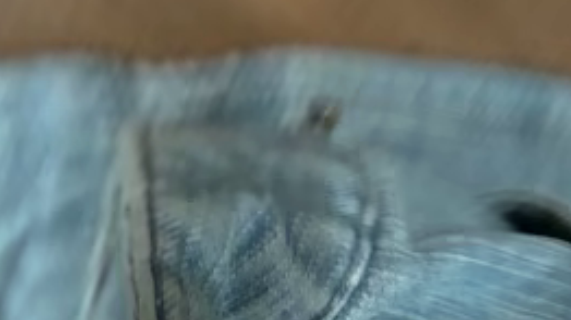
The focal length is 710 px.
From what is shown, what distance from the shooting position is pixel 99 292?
0.157 meters

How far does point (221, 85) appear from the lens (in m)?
0.174

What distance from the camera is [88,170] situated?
15.6cm

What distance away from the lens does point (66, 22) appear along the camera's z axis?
15.4 centimetres

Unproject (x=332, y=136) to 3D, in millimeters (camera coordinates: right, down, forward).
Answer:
(11, -6, 189)

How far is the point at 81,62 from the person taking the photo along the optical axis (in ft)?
0.516

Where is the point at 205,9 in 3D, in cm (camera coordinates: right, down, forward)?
(-2.0, -3.6, 17.0)

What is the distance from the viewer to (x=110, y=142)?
0.158 meters

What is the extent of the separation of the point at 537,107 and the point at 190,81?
11.1 cm

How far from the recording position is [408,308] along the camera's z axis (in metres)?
0.172

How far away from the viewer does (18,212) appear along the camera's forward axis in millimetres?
151

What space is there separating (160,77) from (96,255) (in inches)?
1.75

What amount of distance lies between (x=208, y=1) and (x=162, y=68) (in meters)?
0.020

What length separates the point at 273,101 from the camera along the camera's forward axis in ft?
0.594

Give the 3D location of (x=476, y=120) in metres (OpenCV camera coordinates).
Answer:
(0.054, -0.011, 0.213)
